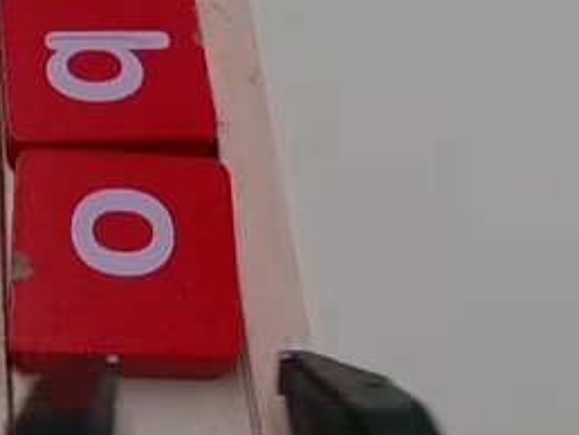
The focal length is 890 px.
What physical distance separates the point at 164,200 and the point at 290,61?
46mm

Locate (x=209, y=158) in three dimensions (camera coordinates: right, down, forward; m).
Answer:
(-0.012, -0.009, 0.139)

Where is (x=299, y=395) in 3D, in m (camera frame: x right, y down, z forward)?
(0.001, 0.020, 0.100)

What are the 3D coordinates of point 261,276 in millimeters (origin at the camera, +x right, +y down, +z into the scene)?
(-4, 9, 135)

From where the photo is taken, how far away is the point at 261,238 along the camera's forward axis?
0.454 ft

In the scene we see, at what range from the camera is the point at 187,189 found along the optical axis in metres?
0.130

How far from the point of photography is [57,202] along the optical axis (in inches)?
4.83

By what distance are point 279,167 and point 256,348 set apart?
36mm

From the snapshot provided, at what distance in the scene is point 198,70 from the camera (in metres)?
0.142

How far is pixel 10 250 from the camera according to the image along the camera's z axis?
0.393ft

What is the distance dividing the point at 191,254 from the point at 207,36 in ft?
0.149

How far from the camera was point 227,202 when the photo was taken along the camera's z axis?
13.1 centimetres

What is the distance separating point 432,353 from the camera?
0.144 m

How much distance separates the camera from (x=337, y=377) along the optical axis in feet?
0.313

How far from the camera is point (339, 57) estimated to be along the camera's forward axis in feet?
0.548
